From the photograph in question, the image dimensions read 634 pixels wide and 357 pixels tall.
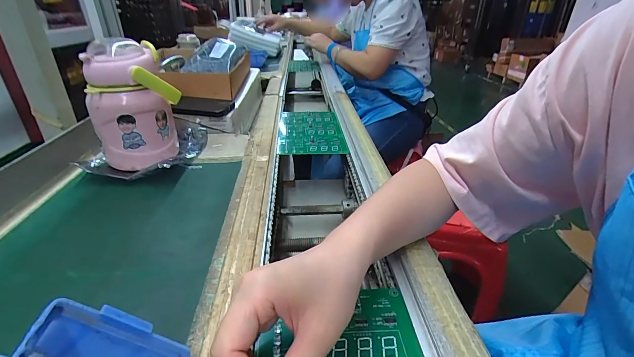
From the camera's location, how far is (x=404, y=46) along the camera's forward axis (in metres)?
1.016

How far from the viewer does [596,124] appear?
24.1cm

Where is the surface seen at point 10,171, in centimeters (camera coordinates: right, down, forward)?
(-33.3, -0.8, 34.7)

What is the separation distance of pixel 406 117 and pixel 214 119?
775mm

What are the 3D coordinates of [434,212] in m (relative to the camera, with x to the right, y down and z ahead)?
(0.122, 0.036, 0.330)

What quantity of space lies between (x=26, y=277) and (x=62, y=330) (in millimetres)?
163

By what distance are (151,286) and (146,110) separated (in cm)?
26.2

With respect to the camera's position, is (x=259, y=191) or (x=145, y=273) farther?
(x=259, y=191)

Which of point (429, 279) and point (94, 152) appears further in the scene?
point (94, 152)

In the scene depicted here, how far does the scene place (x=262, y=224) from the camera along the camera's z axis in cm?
36.8

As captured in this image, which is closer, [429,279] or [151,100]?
[429,279]

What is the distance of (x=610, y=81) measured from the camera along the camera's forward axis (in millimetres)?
224

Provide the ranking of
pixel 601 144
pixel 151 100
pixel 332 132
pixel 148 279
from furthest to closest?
pixel 332 132, pixel 151 100, pixel 148 279, pixel 601 144

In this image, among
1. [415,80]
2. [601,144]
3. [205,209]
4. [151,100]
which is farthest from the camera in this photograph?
[415,80]

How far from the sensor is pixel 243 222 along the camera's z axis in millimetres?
363

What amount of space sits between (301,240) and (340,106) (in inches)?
15.79

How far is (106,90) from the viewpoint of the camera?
406mm

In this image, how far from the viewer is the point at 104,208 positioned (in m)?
0.380

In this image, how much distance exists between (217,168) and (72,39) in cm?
143.2

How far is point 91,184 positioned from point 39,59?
10.55 inches

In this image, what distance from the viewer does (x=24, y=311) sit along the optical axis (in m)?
0.255

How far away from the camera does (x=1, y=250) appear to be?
317 millimetres

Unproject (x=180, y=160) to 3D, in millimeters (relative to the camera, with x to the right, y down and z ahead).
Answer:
(-203, -27, 475)
